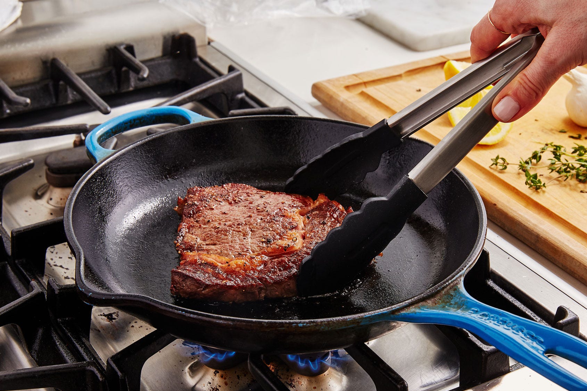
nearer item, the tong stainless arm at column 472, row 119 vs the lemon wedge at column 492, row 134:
tong stainless arm
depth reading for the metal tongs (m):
0.54
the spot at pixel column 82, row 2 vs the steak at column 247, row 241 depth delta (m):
0.26
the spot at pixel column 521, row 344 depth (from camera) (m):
0.46
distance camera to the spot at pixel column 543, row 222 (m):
0.69
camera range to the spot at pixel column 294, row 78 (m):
0.92
